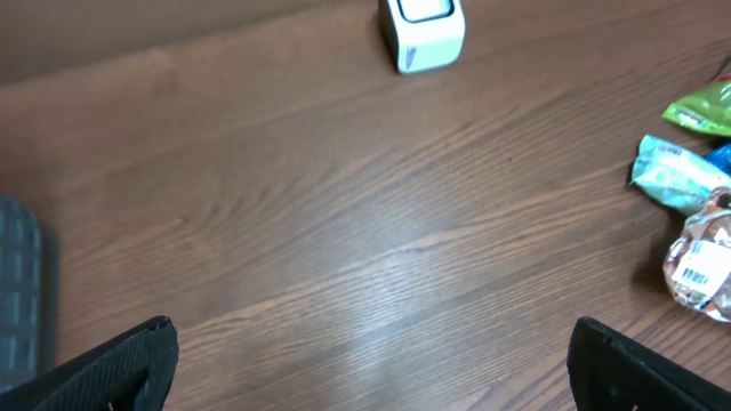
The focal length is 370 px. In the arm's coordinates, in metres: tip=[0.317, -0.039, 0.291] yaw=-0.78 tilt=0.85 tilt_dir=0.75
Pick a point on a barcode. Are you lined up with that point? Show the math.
Barcode: pixel (691, 274)
Spot straight below the gripper: (352, 353)
Gap right in the image ≈ 0.333 m
Gap up in the image ≈ 0.076 m
Image right, in the arm's axes = (cos(yaw), sin(yaw)) = (cos(-0.78), sin(-0.78)) = (0.711, -0.703)
Image up, in the arm's axes = (-sin(yaw), cos(yaw)) = (0.703, 0.711)
Move = gap right × image right + gap up × image up = 0.333 × (0.711, -0.703) + 0.076 × (0.703, 0.711) = (0.290, -0.180) m
Goal = tip + move = (0.317, -0.039) + (0.290, -0.180) = (0.607, -0.219) m
Distance to move = √(0.290² + (-0.180)²) = 0.341 m
Lined up (within 0.02 m)? 0.341 ≥ 0.02, so no
